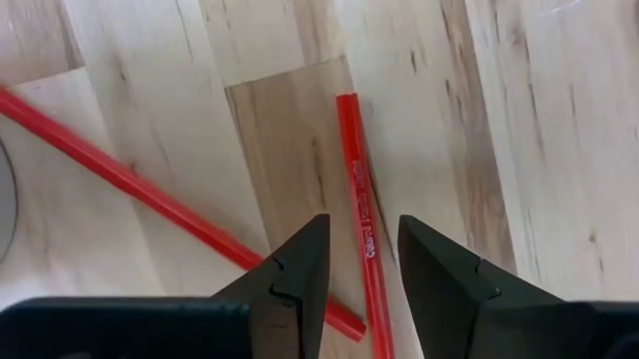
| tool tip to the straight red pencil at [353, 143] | 0.03 metres. |
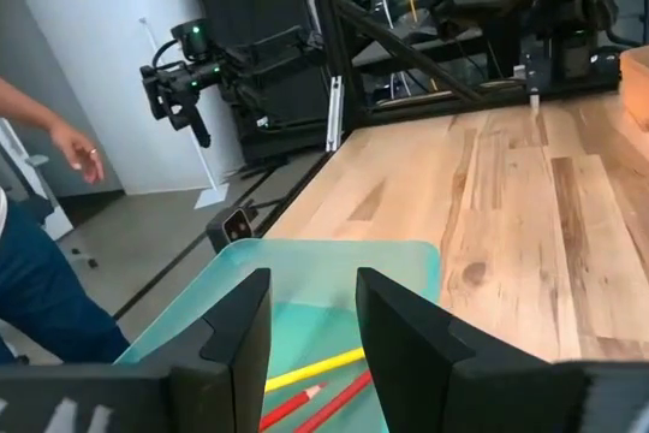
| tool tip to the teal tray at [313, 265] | 0.23 metres. |
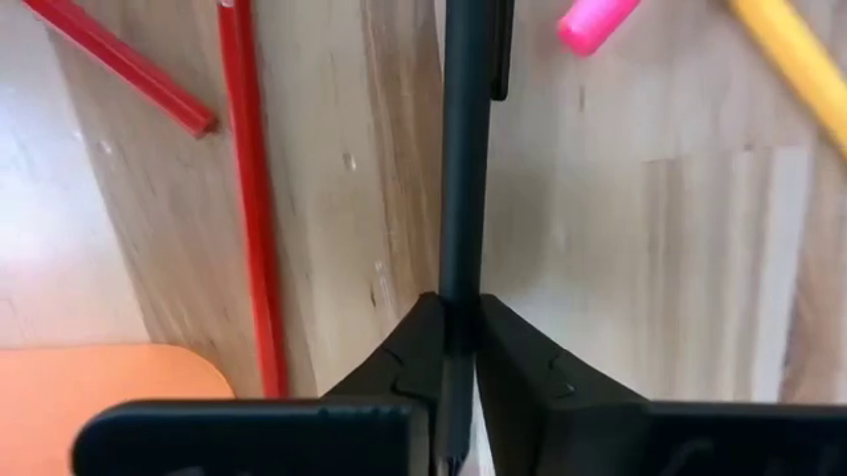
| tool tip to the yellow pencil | 0.10 metres. |
